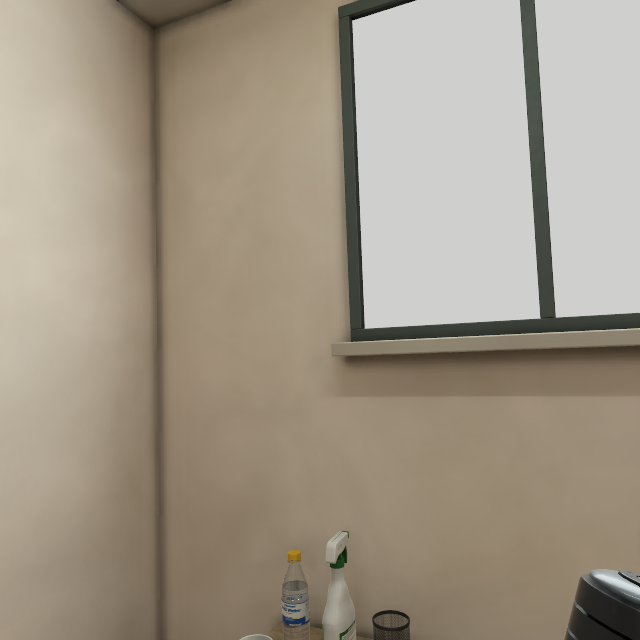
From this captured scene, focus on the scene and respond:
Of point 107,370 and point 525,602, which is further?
point 107,370

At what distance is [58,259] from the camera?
1301 millimetres

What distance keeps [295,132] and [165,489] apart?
108.2 centimetres

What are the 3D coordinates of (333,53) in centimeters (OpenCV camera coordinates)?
(3.6, -70.2, 139.8)

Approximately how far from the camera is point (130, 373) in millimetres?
1492

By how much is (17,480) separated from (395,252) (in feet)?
3.291

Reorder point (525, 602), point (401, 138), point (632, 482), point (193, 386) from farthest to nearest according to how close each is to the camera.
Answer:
point (193, 386), point (401, 138), point (525, 602), point (632, 482)

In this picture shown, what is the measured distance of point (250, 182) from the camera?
1487mm

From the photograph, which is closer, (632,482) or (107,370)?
(632,482)

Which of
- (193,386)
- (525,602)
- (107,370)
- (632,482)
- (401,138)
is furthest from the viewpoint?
(193,386)

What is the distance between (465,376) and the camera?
3.981ft

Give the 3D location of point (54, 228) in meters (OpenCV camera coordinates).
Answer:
(-0.648, -0.223, 1.297)

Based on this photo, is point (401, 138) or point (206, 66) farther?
point (206, 66)

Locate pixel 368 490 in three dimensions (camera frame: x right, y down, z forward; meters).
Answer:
(0.118, 0.416, 1.296)

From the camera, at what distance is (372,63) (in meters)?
1.344

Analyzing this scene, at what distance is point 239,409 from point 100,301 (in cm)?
47.0

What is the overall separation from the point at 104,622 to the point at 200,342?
75.8cm

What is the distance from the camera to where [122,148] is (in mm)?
1518

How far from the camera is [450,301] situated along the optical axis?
4.037 feet

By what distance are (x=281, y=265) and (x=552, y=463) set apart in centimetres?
80.8

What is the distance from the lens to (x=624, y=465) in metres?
1.073

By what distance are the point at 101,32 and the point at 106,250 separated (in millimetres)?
610

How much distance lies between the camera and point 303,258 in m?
1.405
